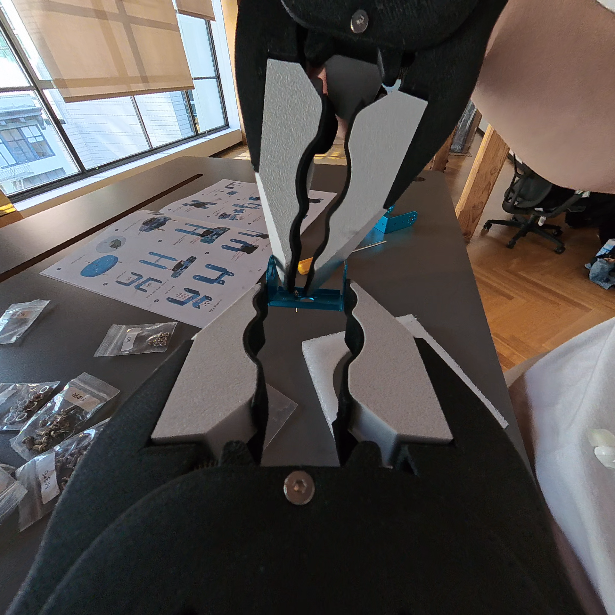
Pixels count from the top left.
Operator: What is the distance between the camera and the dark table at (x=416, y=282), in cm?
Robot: ~31.9 cm
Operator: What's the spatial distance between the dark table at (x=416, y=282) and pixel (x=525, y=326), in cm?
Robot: ~195.6 cm
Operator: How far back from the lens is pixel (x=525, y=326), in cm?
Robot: ~173.9 cm
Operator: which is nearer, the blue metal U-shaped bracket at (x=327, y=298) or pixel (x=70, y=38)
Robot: the blue metal U-shaped bracket at (x=327, y=298)
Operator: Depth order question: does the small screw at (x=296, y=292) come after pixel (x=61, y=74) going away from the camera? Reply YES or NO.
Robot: NO
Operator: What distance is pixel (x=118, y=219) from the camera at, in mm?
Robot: ~470 mm
